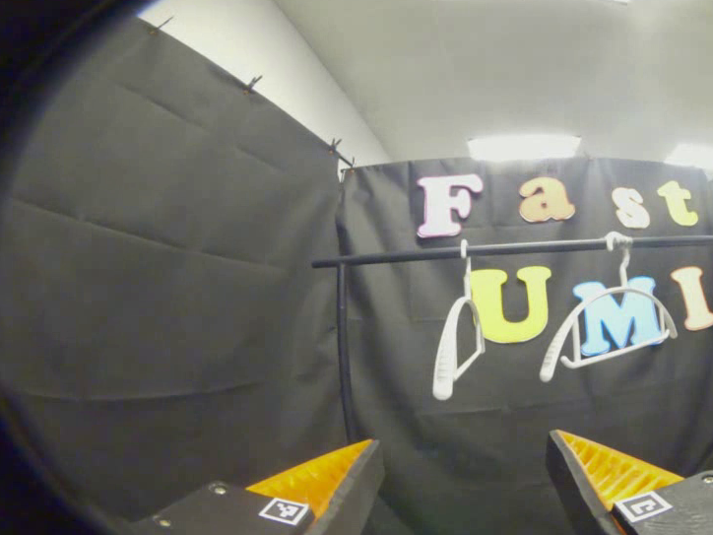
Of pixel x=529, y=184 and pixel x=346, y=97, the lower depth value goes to pixel x=529, y=184.
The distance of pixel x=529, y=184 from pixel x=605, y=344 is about 0.8 metres.
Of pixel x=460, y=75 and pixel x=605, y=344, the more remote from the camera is pixel x=460, y=75.
